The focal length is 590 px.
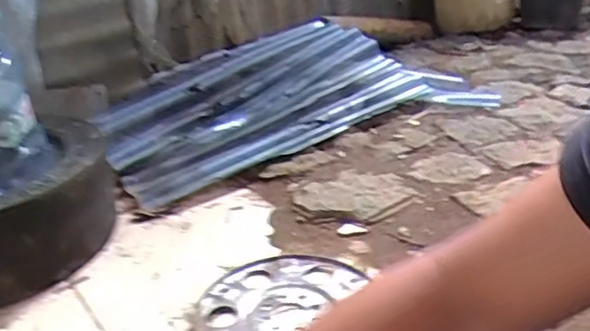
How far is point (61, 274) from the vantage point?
0.981 m

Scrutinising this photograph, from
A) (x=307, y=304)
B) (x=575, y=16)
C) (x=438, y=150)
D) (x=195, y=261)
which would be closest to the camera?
(x=307, y=304)

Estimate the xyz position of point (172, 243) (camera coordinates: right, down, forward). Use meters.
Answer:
(-0.221, 0.141, 1.064)

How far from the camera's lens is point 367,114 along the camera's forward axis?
1.434 m

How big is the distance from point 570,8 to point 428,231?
4.479ft

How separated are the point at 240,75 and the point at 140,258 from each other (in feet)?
2.021

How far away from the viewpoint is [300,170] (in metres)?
1.268

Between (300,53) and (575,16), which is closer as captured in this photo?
(300,53)

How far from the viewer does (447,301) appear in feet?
1.195

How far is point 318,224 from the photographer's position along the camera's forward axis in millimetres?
1087

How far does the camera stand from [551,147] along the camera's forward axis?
125.4 cm

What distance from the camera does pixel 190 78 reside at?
56.35 inches

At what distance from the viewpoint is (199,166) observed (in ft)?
4.187

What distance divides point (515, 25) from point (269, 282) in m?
1.527

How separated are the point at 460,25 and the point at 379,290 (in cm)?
189.3

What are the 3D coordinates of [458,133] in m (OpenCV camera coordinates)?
(0.370, -0.073, 1.336)

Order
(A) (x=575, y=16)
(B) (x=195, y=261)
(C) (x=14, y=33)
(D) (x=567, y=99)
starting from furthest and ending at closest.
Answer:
1. (A) (x=575, y=16)
2. (D) (x=567, y=99)
3. (C) (x=14, y=33)
4. (B) (x=195, y=261)

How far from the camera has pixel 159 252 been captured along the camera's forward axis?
1.040m

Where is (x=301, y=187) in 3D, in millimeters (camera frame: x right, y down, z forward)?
(14, 46, 1208)

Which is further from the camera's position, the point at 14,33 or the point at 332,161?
the point at 332,161

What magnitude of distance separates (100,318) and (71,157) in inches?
11.52

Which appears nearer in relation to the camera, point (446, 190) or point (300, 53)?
point (446, 190)

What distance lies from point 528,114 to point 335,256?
671 mm
